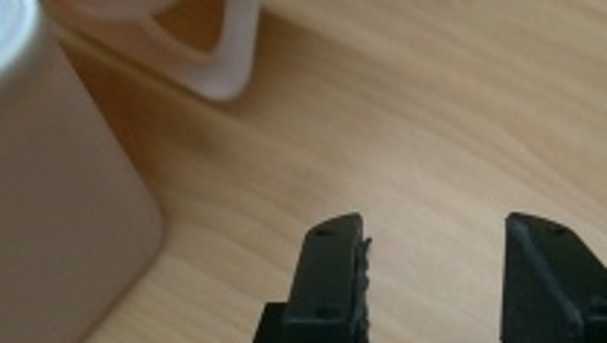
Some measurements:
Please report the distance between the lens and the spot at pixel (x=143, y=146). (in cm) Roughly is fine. 34 cm.
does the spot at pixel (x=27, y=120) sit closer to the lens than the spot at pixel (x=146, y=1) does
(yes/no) Yes.
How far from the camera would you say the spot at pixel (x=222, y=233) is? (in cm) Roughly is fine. 30 cm.
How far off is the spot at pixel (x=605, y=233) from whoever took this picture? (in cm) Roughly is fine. 27 cm.
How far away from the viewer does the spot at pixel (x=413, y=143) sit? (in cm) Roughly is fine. 31 cm.
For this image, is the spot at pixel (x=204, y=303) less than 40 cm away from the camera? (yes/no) Yes.
